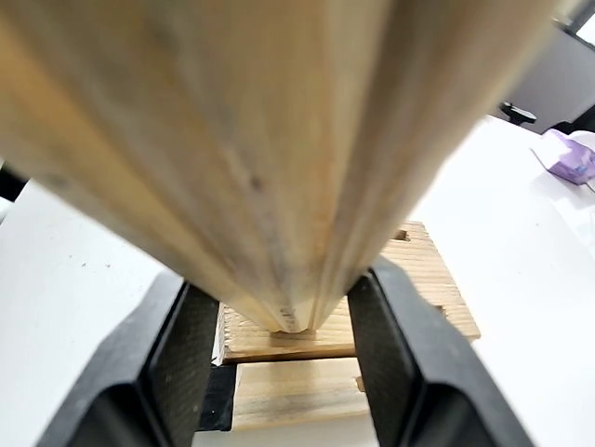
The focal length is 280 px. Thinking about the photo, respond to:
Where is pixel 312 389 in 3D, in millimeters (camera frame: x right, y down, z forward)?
(12, 88, 166)

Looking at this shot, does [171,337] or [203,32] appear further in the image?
[171,337]

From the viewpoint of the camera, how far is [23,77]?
3.2cm

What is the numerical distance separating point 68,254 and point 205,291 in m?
0.181

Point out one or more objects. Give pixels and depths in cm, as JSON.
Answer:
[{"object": "thick leg", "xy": [278, 140], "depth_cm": 3.8}]

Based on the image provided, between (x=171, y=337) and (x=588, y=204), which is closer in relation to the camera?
(x=171, y=337)

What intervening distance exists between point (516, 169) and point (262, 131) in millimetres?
635

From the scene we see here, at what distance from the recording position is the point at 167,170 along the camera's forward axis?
0.042 metres

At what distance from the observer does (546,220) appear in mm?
435

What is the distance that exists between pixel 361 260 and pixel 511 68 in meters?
0.043

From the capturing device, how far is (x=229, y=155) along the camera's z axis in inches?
1.57

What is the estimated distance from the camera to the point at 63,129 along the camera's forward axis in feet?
0.117

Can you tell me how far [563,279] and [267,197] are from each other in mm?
471

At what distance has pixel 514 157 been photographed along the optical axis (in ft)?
1.754

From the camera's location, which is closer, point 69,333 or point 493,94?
point 493,94

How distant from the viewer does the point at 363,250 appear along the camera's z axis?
0.063 meters

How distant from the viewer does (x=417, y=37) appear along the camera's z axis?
0.032 meters

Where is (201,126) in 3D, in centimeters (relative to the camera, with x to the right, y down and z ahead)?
(-1.2, -1.5, 3.7)
